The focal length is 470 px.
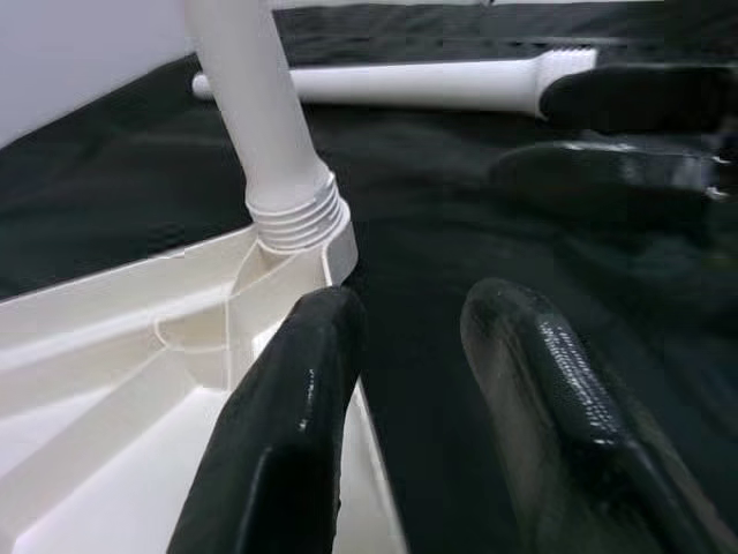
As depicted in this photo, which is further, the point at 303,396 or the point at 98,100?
the point at 98,100

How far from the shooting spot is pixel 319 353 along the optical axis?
0.227 ft

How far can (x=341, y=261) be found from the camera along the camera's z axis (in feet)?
0.79

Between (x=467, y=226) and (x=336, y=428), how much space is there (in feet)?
0.69

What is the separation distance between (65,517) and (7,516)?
0.02 meters

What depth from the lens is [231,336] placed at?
0.684 feet

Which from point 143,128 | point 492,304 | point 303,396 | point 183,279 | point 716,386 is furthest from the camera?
point 143,128

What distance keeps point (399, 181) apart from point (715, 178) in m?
0.17

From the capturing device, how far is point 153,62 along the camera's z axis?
52.7cm

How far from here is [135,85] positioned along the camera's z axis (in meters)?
0.48

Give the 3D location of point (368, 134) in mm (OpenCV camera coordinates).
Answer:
(-6, -106, 349)

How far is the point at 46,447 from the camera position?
0.18m

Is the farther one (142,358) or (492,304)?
(142,358)

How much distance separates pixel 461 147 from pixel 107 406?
0.25m

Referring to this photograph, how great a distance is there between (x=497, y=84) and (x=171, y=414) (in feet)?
0.99

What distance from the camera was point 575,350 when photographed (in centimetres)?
6.6

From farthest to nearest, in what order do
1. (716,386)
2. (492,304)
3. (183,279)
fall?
(183,279), (716,386), (492,304)

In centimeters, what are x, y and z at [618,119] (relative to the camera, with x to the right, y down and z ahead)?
(10.5, -6.8, 20.3)

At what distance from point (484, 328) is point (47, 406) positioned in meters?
0.22

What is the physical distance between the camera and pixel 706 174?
163 mm

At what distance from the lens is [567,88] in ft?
0.70

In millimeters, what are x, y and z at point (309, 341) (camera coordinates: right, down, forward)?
(-10, 10, 71)

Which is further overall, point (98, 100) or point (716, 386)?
point (98, 100)
